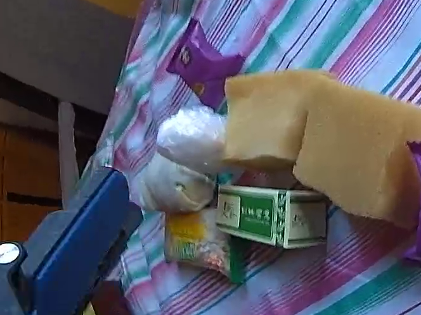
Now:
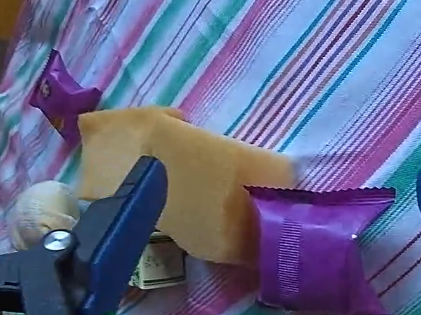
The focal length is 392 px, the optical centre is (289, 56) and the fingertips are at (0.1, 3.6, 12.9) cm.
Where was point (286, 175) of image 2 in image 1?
out of view
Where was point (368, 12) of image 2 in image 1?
out of view
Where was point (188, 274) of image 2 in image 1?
[330, 235]
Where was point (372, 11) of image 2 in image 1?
out of view
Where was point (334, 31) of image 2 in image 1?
out of view
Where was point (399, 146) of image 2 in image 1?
out of view
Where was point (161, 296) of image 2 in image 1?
[299, 256]
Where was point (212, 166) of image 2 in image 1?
[373, 125]
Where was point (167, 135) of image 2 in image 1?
[327, 96]
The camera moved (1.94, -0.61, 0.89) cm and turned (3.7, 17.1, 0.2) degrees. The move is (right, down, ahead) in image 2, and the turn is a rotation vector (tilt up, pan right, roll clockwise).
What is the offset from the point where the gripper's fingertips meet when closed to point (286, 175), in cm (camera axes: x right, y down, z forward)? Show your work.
Same point in image 1: out of view, so can't triangulate
Estimated depth ≈ 16.5 cm
Right of the camera ≈ -0.1 cm
Down from the camera ≈ 5.2 cm
From the fingertips = (right, down, depth) − fingertips = (-0.1, 5.2, 16.5) − (0.1, 3.6, 12.9) = (-0.2, 1.6, 3.6) cm
Between the fingers? no
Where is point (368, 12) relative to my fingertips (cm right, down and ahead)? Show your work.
Same point in image 1: out of view, so can't triangulate
Estimated depth ≈ 17.3 cm
Right of the camera = (x − centre x) × depth / focal length = (368 − 289) × 17.3 / 392 = 3.5 cm
Down from the camera = (y − centre y) × depth / focal length = (12 − 56) × 17.3 / 392 = -1.9 cm
From the fingertips = (right, down, depth) − fingertips = (3.5, -1.9, 17.3) − (0.1, 3.6, 12.9) = (3.4, -5.5, 4.4) cm
Between the fingers? no
